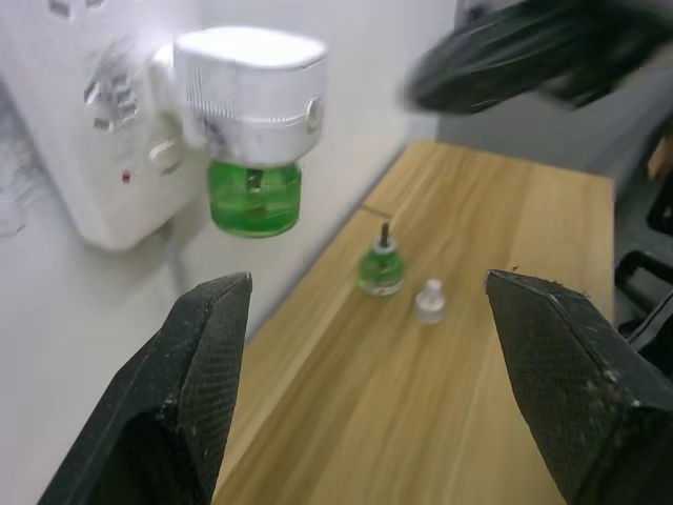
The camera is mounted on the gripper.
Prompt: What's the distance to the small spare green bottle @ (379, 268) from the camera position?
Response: Estimated at 0.403m.

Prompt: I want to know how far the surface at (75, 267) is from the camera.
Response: Roughly 0.189m.

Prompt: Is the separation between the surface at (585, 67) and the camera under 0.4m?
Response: Yes.

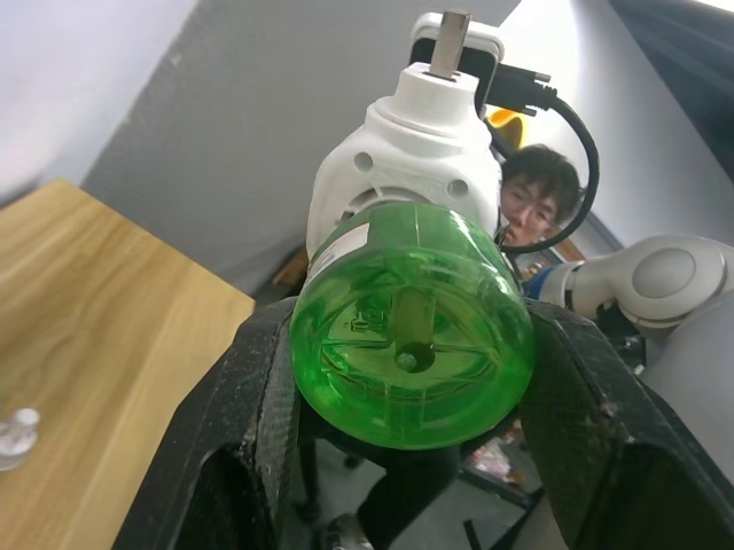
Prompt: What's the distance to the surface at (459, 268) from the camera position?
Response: Estimated at 0.076m.

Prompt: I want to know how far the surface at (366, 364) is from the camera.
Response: Roughly 0.088m.

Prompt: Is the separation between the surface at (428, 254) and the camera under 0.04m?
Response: No.

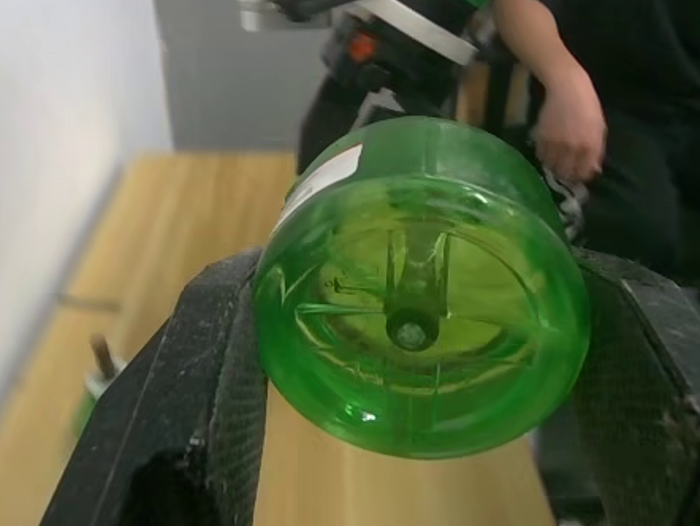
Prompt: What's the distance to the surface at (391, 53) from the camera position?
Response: Estimated at 0.268m.

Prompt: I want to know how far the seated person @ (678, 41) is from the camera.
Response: Roughly 0.895m.

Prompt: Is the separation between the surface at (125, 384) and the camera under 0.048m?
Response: No.

